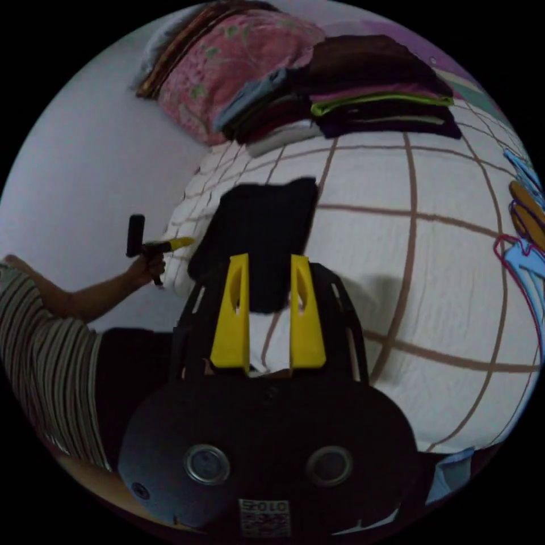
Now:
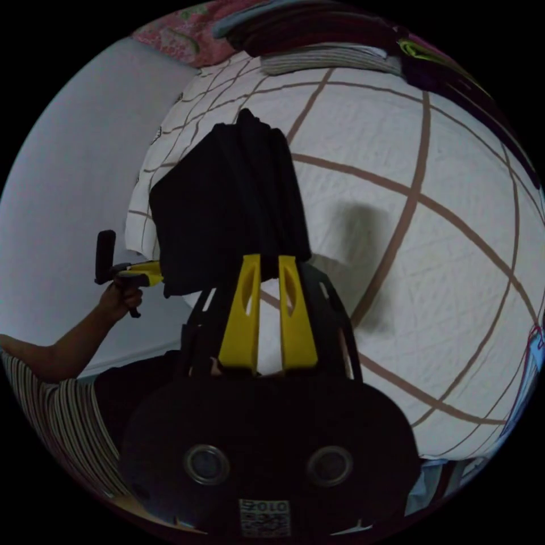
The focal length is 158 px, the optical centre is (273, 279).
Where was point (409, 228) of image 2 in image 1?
[313, 223]
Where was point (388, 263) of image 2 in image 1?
[303, 244]
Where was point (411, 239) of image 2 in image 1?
[314, 228]
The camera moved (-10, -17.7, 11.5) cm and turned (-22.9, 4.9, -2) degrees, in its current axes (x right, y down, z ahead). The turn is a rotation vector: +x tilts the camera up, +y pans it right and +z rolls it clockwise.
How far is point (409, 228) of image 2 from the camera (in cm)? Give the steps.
In image 1: (313, 223)
Lens distortion: too large to triangulate
Estimated depth ≈ 14.6 cm
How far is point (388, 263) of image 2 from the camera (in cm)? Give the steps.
In image 1: (303, 244)
Lens distortion: too large to triangulate
Estimated depth ≈ 16.6 cm
